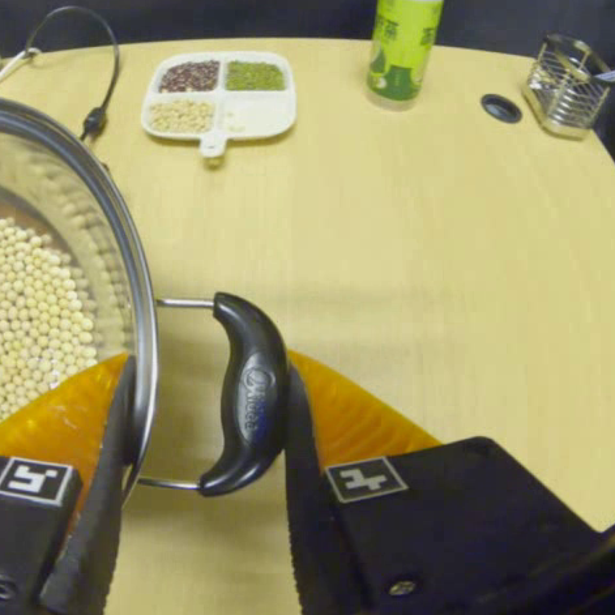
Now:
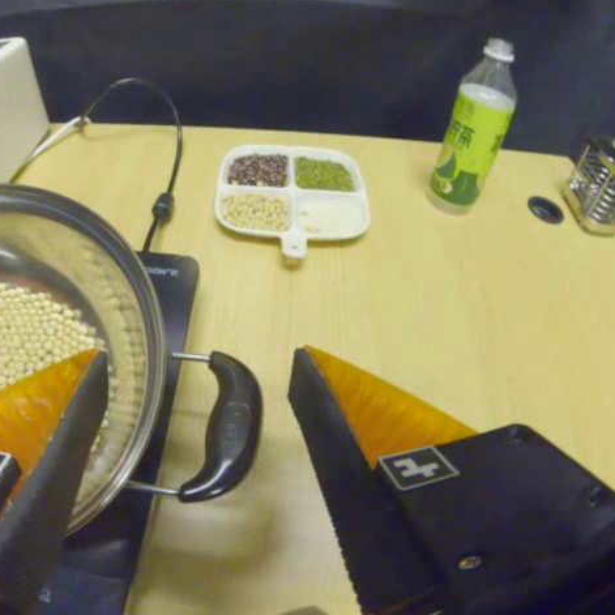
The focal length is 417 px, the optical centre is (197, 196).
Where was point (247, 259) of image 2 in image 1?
[171, 162]
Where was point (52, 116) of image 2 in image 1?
[2, 53]
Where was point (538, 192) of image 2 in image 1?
[493, 90]
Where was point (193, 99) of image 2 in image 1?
[129, 20]
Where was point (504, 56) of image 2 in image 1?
out of view
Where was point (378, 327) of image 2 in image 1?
[298, 222]
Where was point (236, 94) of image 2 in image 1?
[176, 12]
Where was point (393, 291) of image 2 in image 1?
[318, 187]
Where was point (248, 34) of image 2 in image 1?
out of view
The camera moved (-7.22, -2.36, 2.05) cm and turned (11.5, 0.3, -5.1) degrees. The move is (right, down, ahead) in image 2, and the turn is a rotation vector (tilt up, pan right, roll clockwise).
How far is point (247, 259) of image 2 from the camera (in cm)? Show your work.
Same point in image 1: (171, 162)
Lens distortion: too large to triangulate
Depth by eye ≈ 37.8 cm
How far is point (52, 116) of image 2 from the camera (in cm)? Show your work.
Same point in image 1: (2, 53)
Lens distortion: too large to triangulate
Depth by eye ≈ 66.1 cm
